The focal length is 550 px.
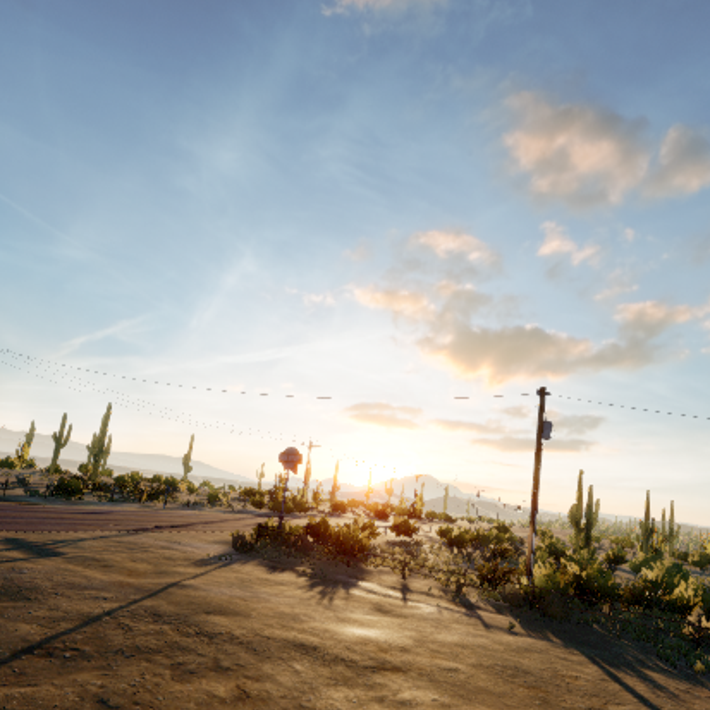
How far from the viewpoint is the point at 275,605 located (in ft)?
42.8

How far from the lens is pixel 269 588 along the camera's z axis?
15087mm

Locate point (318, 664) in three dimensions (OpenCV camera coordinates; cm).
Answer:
(-67, 570, 940)

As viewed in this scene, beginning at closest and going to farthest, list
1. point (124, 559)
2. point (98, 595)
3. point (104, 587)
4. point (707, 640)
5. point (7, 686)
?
1. point (7, 686)
2. point (98, 595)
3. point (104, 587)
4. point (124, 559)
5. point (707, 640)

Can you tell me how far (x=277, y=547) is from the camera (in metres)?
23.3

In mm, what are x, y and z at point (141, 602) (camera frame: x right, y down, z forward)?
(-4737, 5596, 11467)

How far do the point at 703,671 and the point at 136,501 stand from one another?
37415mm

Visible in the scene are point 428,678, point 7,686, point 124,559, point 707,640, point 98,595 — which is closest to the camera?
point 7,686

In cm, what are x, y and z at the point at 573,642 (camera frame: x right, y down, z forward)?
(606, 816, 1481)

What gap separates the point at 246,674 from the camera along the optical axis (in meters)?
8.41

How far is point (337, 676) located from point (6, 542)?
12.3m

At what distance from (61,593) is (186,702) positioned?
5.81 m

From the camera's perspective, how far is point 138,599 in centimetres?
1174

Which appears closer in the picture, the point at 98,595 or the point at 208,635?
the point at 208,635

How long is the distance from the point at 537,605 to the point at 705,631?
518 cm

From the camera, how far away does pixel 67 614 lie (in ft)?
32.4

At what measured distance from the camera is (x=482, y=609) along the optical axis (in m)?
17.7

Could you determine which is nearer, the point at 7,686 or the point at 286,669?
the point at 7,686

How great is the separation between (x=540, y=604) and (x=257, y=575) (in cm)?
964

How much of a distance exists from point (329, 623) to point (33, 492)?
27.5 meters

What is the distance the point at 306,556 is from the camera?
75.6 feet

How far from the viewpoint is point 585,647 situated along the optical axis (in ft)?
47.1

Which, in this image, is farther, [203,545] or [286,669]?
[203,545]
